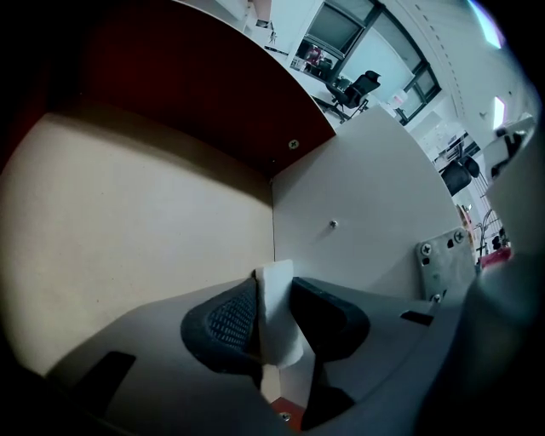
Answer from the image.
[request] Which one is less deep in the scene, the white side wall at (x=366, y=196) or point (x=275, y=135)?
[reply] The white side wall at (x=366, y=196)
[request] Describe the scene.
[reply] A wide-angle view looks into an open box or drawer with a pale base, a dark red side and a white side. A gripper with dark fingertips is at a small white object near the bottom. Behind it is a bright room with office chairs, windows and ceiling lights.
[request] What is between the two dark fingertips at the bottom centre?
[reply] It is a small white object, roughly block-shaped.
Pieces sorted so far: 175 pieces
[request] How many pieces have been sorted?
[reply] So far, 175 pieces have been sorted.
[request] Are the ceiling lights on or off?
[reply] They are on.
